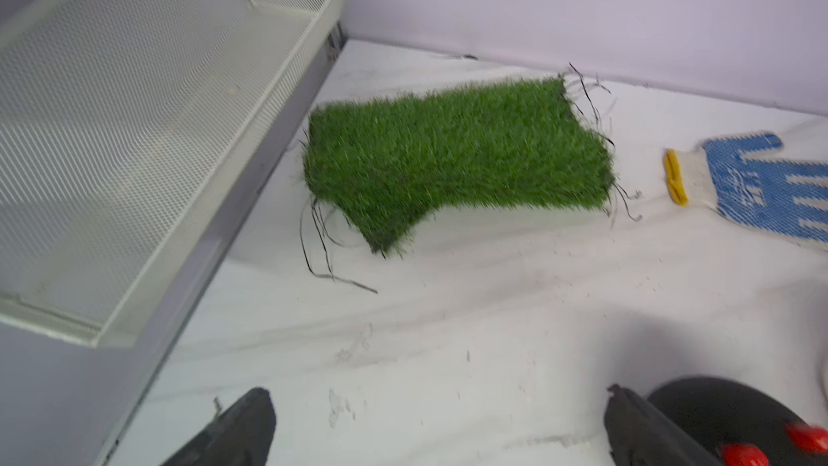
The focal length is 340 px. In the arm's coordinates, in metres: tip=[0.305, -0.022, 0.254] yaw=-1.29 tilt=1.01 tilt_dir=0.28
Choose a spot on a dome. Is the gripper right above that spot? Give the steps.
Dome: pixel (743, 414)
Spot straight below the gripper: (449, 425)
Offset right in the image ~ 0.177 m
Offset up in the image ~ 0.002 m
Image right, in the arm's axes = (cos(yaw), sin(yaw)) = (cos(-1.29), sin(-1.29)) = (0.277, -0.961)
Image up, in the arm's axes = (-sin(yaw), cos(yaw)) = (0.961, 0.277)
Move = offset right * image right + offset up * image up = 0.177 * (0.277, -0.961) + 0.002 * (0.961, 0.277) = (0.051, -0.170) m
New position = tip + move = (0.305, -0.022) + (0.051, -0.170) = (0.356, -0.192) m
Length of the move = sqrt(0.051**2 + (-0.170)**2) = 0.177 m
Lined up (within 0.02 m)? 0.177 >= 0.02, so no
